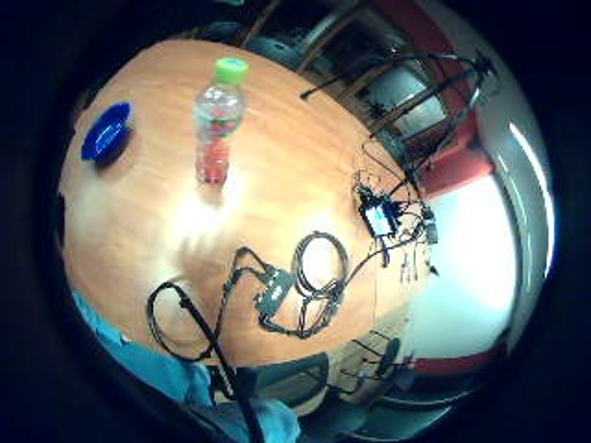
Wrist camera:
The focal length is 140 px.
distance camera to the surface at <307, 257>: 0.302 m.
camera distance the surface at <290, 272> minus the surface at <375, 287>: -0.115 m.
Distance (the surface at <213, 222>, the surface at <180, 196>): 0.081 m.
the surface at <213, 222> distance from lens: 0.221 m.
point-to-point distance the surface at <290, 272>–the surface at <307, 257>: 0.053 m.
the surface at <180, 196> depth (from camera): 0.199 m.
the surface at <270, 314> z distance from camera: 0.214 m.
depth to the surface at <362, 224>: 0.425 m.
